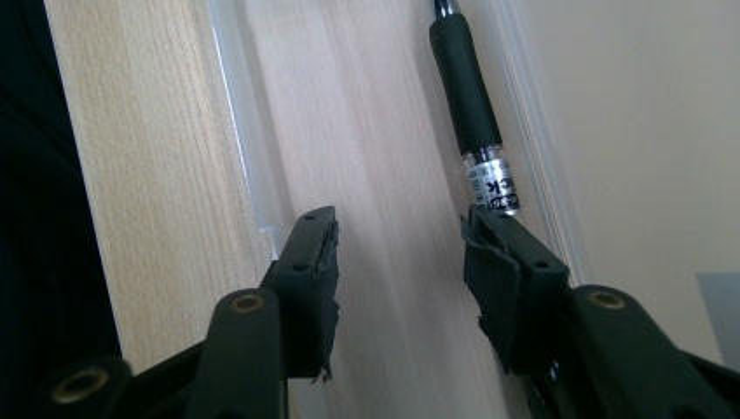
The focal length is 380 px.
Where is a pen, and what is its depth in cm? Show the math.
Pixel: (472, 110)
Edges: (451, 113), (490, 103)
Size in pixels = √((490 - 451)² + (113 - 103)²) = 40 px
Actual size ≈ 1.1 cm
Depth = focal length · actual size / size in pixels = 380 · 1.1 / 40 = 10.5 cm
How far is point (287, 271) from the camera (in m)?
0.07
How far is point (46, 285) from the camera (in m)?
0.15
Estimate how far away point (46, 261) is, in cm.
15.9
